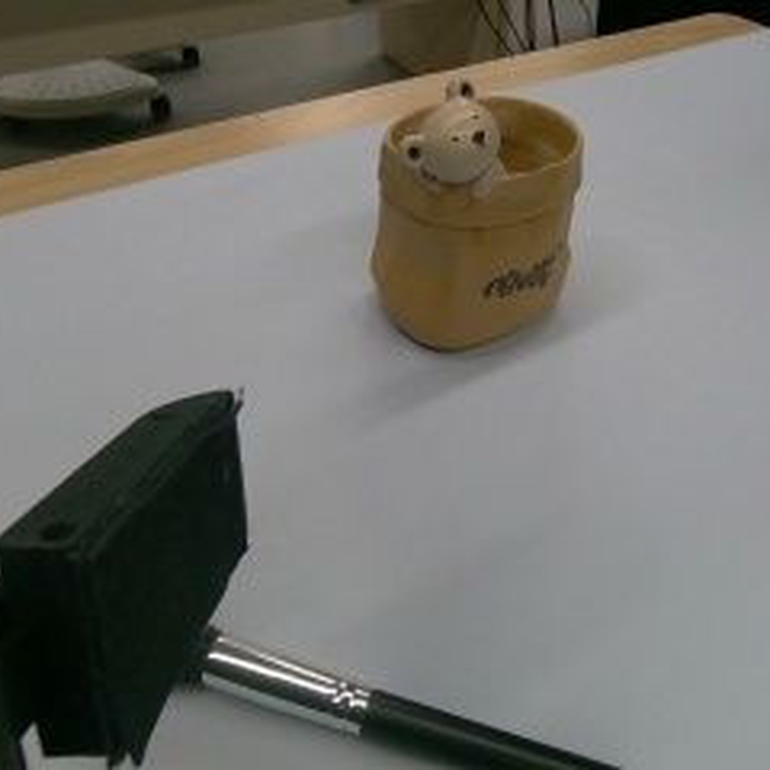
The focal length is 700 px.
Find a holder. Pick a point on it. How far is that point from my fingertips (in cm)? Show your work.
Where the fingertips would meet: at (512, 431), depth ≈ 11.4 cm
Holder: at (479, 242), depth ≈ 25.7 cm
Ahead = object depth - fingertip depth = 25.7 - 11.4 = 14.3 cm
Right of the fingertips ≈ 0.0 cm
Down from the fingertips ≈ -6.0 cm
Total distance = √(ahead² + right² + down²) = √(14.3² + 0.0² + (-6.0)²) = 15.5 cm
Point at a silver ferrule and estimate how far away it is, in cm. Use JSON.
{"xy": [287, 681], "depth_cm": 19.0}
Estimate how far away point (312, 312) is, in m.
0.310
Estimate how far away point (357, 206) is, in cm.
37.3
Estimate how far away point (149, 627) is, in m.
0.071
